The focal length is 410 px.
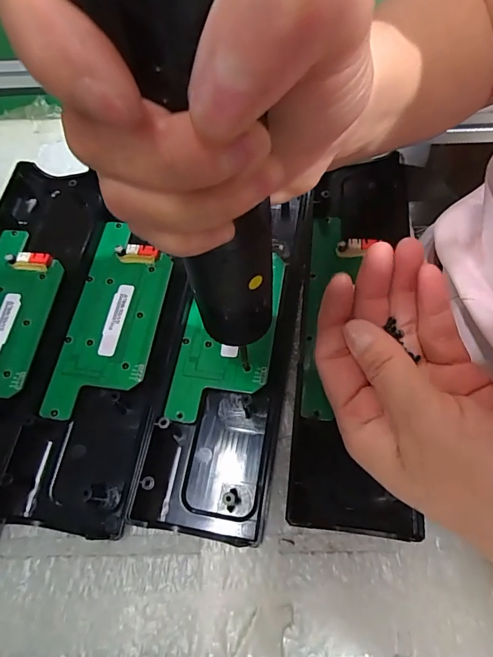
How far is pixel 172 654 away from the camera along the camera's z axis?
0.20 m

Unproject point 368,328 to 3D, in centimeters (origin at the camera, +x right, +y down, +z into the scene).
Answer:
(5.3, 0.0, 18.0)

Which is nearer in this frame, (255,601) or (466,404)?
(466,404)

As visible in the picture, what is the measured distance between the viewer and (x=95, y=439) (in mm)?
239

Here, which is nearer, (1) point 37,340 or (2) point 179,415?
(2) point 179,415

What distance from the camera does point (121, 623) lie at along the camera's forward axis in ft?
0.66

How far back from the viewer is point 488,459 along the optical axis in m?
0.14

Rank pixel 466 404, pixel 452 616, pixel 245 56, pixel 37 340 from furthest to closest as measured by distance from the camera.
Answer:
pixel 37 340 > pixel 452 616 > pixel 466 404 > pixel 245 56

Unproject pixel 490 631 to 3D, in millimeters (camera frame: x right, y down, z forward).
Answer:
(114, 142, 193)

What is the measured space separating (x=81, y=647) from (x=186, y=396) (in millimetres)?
129

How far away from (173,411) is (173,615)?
0.325 ft

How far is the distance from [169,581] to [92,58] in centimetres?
22.2

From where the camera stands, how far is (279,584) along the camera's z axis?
8.14 inches

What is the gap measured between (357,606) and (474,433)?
11.7 centimetres

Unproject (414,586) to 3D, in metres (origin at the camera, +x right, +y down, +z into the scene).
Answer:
(0.082, 0.126, 0.201)

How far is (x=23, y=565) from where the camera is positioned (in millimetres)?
214

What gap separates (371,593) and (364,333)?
12.9 cm

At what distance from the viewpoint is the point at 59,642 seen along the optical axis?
19.9cm

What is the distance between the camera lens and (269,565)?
21.0 cm

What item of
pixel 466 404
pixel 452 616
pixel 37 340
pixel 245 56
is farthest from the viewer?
pixel 37 340

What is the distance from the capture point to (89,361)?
24.8 cm

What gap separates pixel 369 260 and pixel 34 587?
230 mm

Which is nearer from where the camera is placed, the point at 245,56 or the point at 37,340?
the point at 245,56
